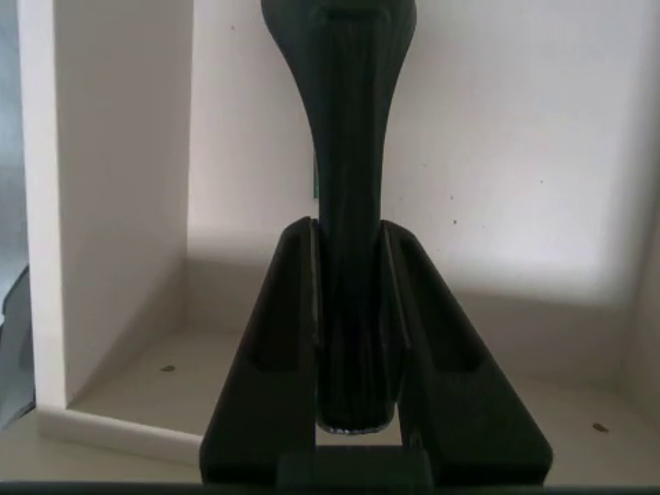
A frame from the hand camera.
1. What's the distance to the pale drawer floor at (536, 164) from the camera position? A rough figure will do. Say it as you would aloud.
Two hundred ninety-one millimetres
2. I want to know how far pixel (165, 366) is from the camera. A rough figure will do. Say it as you would aloud.
Two hundred seventy-three millimetres
3. Is pixel (571, 418) farther from the camera than pixel (253, 142)?
No
4. depth of pixel (651, 106)
A rough figure will do. Say it as you would aloud.
Two hundred seventy millimetres
